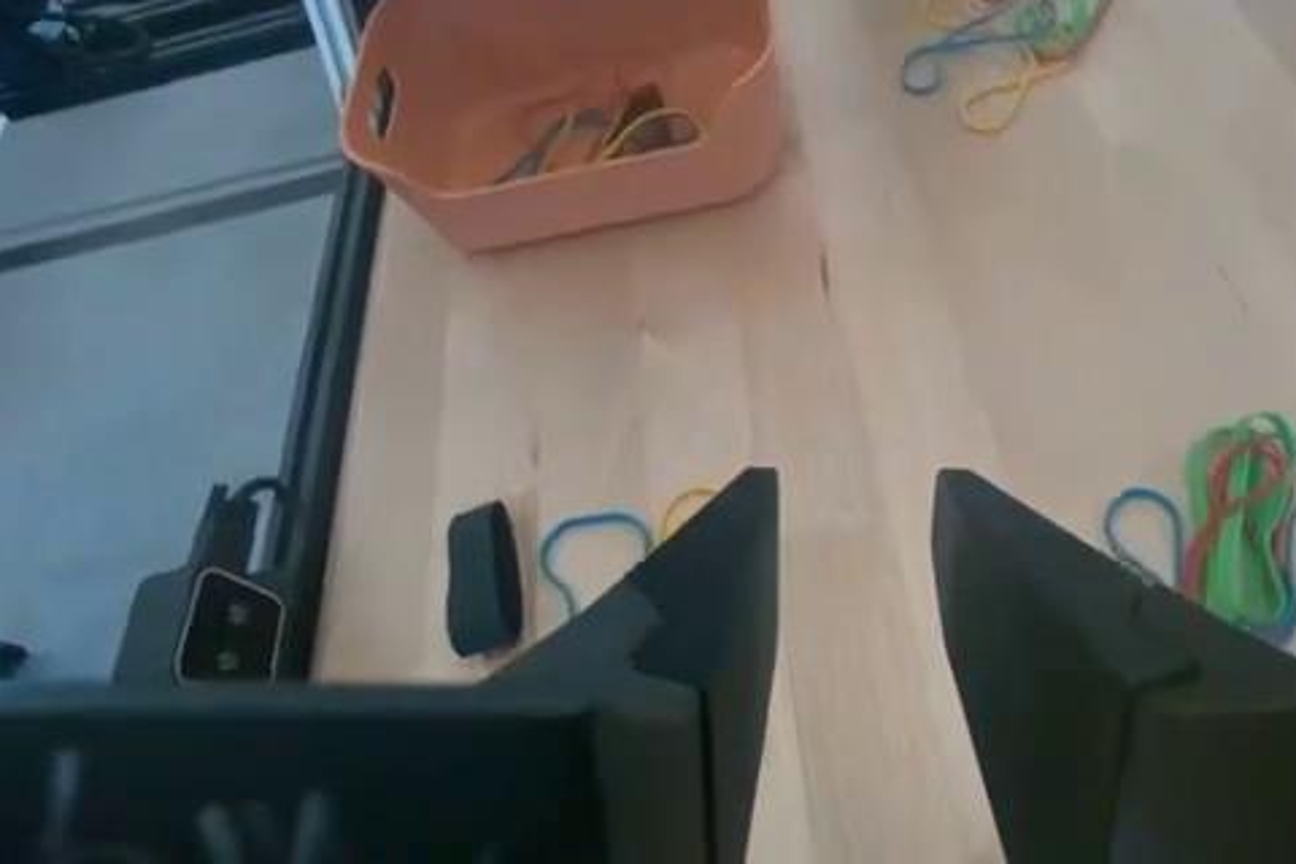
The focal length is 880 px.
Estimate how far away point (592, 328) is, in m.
0.414
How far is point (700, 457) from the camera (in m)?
0.365
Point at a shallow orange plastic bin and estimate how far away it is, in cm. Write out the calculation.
Position in the image: (495, 55)
Endpoints: (342, 129), (771, 43)
Size in pixels = √((771 - 342)² + (129 - 43)²) = 438 px
Real size ≈ 22.5 cm
Distance from the camera = focal length × real size / size in pixels = 880 × 22.5 / 438 = 45.2 cm
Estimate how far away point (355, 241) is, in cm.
47.3
